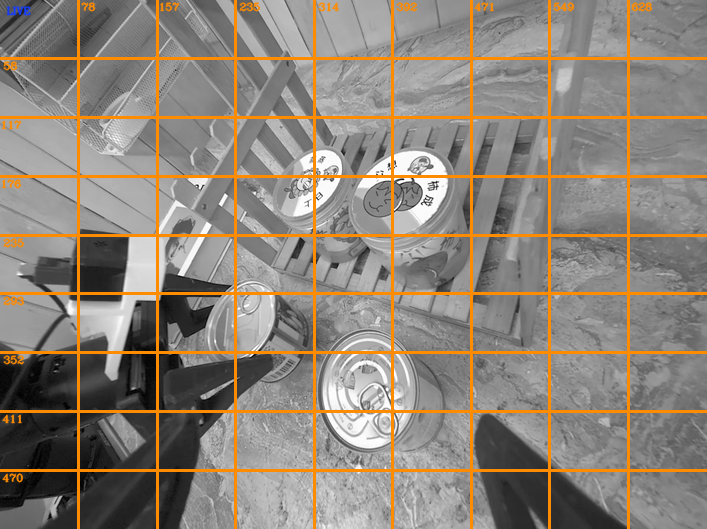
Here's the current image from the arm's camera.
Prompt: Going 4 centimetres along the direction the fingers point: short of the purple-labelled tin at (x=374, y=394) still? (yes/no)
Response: Yes

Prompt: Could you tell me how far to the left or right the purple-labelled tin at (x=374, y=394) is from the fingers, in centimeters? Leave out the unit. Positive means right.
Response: 2.5

